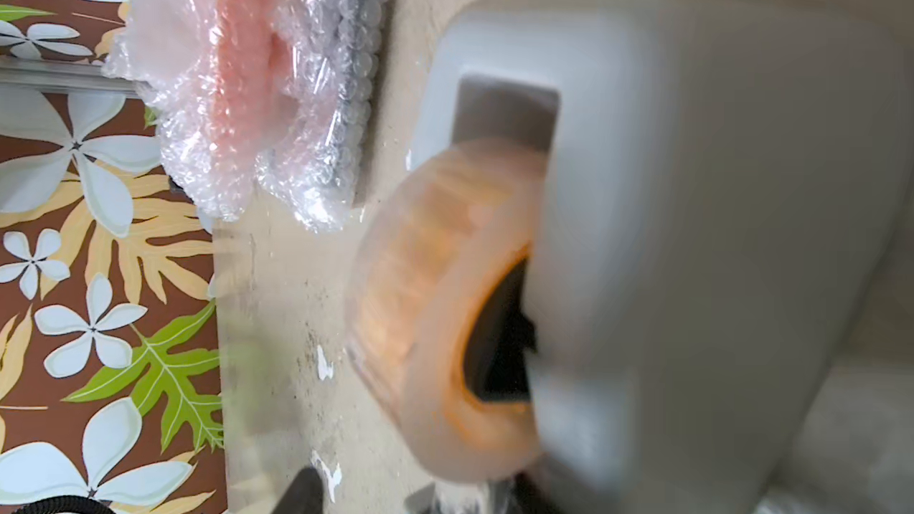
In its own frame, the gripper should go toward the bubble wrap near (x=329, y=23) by 34 millimetres to the left and 67 millimetres up.
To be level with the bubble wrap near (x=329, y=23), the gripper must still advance 145 millimetres.
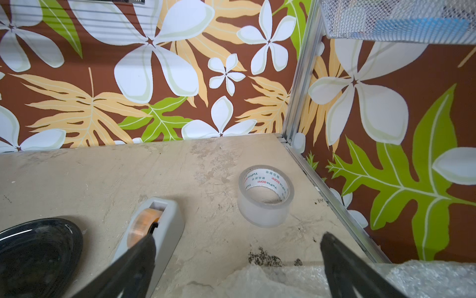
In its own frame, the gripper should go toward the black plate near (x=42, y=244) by 263 millimetres to the left and 120 millimetres down.
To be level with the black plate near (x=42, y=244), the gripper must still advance 82 millimetres.
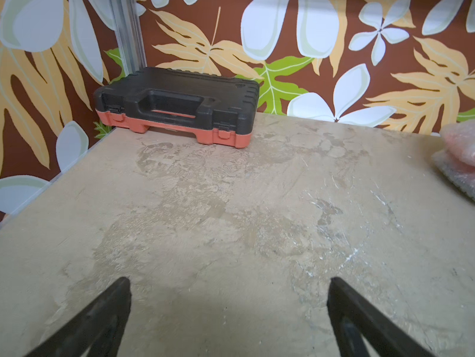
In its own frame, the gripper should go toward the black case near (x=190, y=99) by 66 millimetres to the left and 44 millimetres up.
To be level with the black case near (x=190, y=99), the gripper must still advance 290 millimetres.
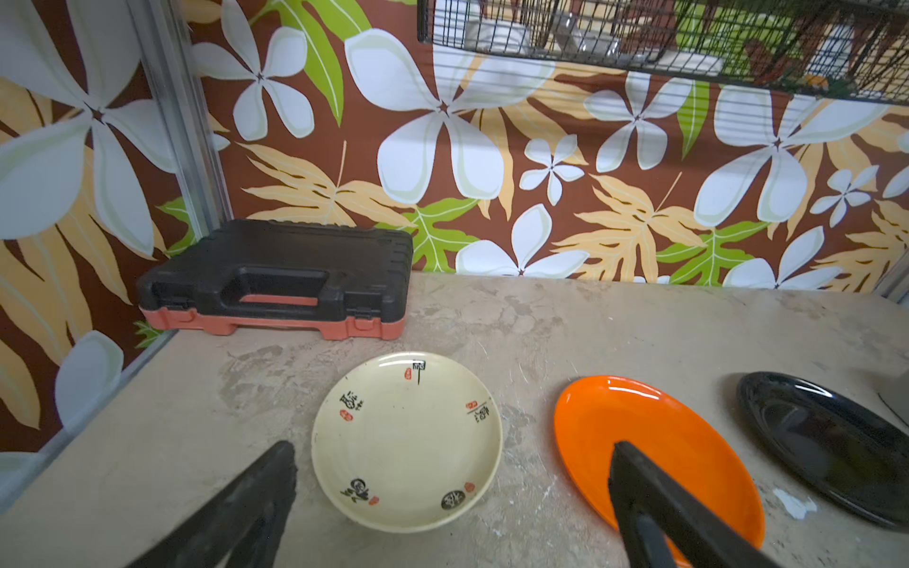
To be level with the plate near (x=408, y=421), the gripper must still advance 136 millimetres.
